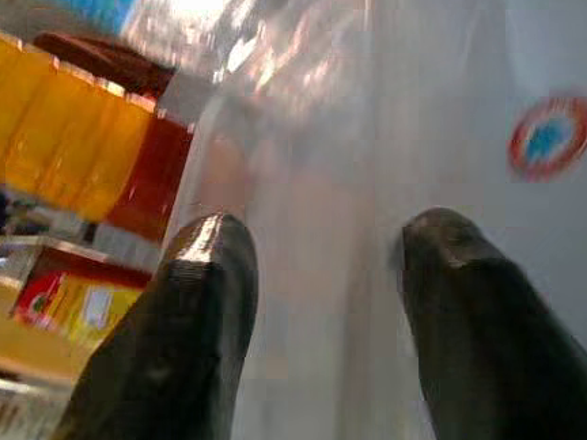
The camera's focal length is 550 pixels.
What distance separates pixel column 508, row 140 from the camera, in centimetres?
~13.3 centimetres.
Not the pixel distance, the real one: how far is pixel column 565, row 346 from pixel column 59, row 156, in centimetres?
~21.7 centimetres.
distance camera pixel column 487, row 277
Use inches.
~2.9 inches.
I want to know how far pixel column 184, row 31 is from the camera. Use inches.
~8.2 inches.
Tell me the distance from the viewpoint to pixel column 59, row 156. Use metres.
~0.231 metres.
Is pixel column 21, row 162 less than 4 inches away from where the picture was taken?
No.
